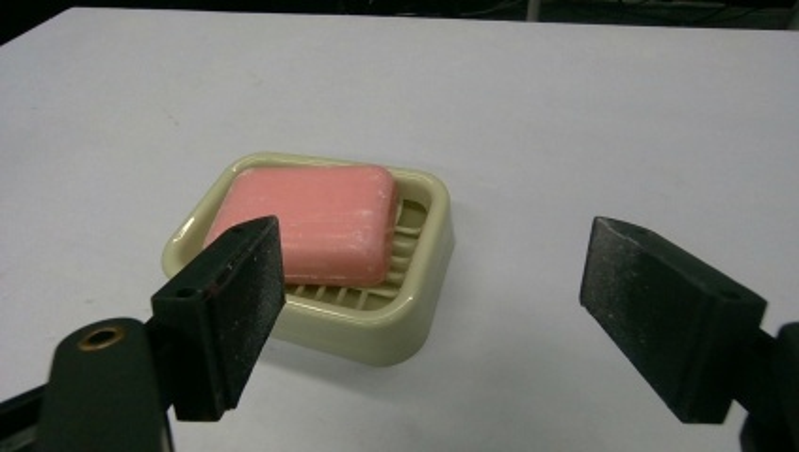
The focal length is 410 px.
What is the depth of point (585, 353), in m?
0.164
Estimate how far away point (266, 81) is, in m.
0.331
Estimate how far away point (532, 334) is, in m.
0.172
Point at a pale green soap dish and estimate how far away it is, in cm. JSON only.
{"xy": [362, 324], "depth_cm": 15.1}
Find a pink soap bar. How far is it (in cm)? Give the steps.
Location: (330, 202)
Edge pixels: (301, 168), (301, 283)
Size in pixels = 283 − 168 = 115 px
Real size ≈ 5.2 cm
Depth = focal length × real size ÷ size in pixels = 410 × 5.2 ÷ 115 = 18.5 cm
